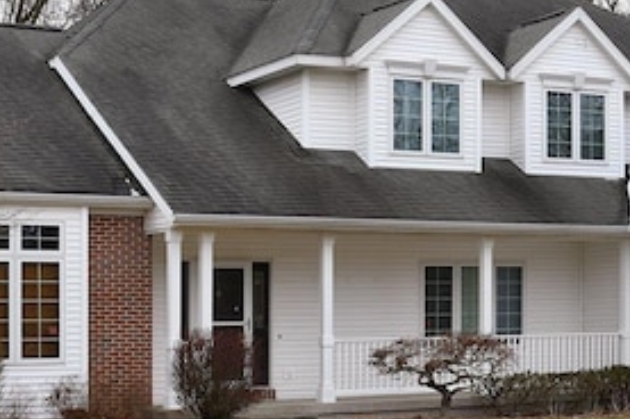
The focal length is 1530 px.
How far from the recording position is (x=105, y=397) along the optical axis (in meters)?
21.0

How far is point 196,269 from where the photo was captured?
23110mm

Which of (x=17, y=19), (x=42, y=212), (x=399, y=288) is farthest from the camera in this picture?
(x=17, y=19)

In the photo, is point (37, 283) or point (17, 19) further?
point (17, 19)

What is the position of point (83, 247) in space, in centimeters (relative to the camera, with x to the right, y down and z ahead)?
(-319, 51, 2108)

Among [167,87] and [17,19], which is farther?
[17,19]

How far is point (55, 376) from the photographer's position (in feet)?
68.4

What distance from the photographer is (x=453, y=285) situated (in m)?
25.6

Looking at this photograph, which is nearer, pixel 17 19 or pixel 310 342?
pixel 310 342

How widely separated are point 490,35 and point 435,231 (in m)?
5.01

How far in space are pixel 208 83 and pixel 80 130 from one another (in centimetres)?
322

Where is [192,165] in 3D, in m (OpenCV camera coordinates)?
(-1.80, -0.65, 22.46)

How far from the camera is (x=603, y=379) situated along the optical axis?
2357 centimetres

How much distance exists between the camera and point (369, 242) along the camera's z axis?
24731 millimetres

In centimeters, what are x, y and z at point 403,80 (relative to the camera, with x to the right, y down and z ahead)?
(144, -208, 2466)

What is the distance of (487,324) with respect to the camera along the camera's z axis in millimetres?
23705

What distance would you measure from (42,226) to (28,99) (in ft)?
9.42

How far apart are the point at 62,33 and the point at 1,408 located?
7.54 metres

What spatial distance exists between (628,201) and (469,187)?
2.97 m

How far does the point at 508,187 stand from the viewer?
82.3ft

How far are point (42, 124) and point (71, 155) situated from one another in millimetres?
949

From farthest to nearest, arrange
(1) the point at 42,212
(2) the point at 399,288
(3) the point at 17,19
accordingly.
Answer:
(3) the point at 17,19 → (2) the point at 399,288 → (1) the point at 42,212

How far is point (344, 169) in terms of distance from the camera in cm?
2400
